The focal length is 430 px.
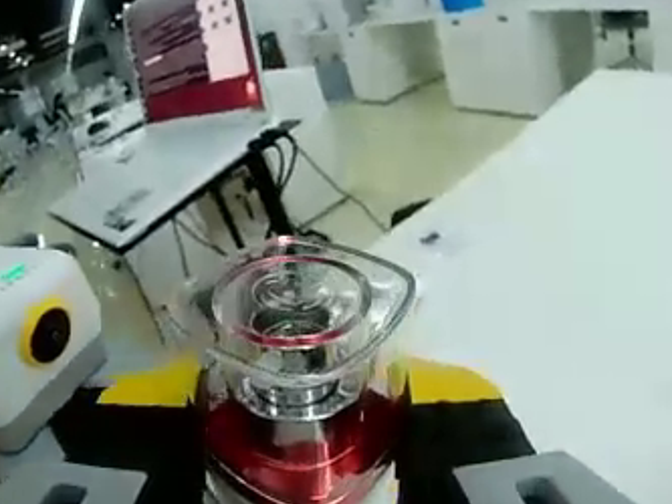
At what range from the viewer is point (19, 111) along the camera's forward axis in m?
3.85

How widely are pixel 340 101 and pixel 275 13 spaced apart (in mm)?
1235

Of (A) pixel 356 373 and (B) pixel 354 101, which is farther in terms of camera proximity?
(B) pixel 354 101

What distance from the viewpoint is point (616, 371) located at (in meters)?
0.29

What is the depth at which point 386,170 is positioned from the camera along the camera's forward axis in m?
2.48

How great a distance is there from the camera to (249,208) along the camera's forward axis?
2077 mm

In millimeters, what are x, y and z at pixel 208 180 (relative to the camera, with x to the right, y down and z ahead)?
(-137, -76, 442)

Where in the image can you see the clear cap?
[305, 317]

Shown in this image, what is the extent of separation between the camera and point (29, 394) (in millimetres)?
122

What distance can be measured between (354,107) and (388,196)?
1.89 metres

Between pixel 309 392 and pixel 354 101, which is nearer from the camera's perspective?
pixel 309 392

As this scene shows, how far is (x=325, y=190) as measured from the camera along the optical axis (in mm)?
2238

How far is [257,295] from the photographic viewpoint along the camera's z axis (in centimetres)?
8.8

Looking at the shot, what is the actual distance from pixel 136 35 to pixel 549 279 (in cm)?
72.5

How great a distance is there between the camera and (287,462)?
8.9cm

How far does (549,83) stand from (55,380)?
292.1 centimetres

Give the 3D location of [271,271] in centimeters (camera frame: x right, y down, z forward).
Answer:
(-1.3, 0.4, 8.9)

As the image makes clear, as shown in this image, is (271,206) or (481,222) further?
(271,206)
